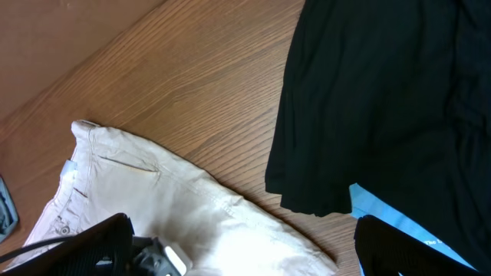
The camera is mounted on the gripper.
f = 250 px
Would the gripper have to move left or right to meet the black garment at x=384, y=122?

right

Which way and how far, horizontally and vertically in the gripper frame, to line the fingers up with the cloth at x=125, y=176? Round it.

left: 23 cm, down: 19 cm

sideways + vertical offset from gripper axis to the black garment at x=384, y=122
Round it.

right: 17 cm, down: 4 cm

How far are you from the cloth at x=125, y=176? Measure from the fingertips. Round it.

around 44 cm

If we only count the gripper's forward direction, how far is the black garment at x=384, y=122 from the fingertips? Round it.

around 22 cm

